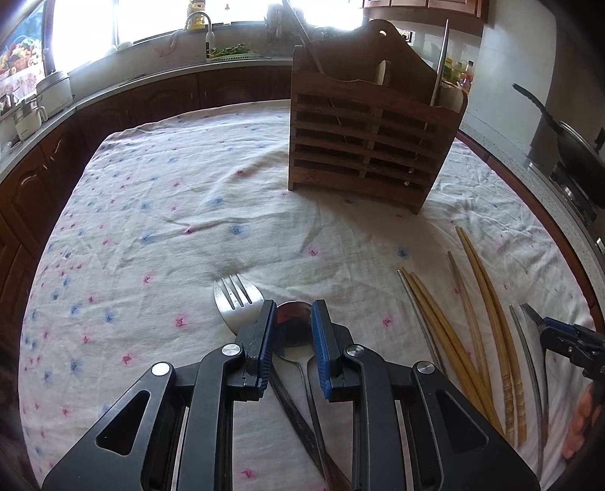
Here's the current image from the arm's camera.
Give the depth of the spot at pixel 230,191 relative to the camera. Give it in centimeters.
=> Looks like 21.5 centimeters.
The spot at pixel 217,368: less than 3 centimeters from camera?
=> no
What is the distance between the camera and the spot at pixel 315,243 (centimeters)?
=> Roughly 18.0 centimeters from the viewpoint.
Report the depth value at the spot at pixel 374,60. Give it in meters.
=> Roughly 0.159 meters from the viewpoint.
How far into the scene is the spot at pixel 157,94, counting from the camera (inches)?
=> Its depth is about 31.6 inches.
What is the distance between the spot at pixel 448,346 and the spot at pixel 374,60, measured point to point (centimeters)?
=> Somewhere around 25.2 centimeters.
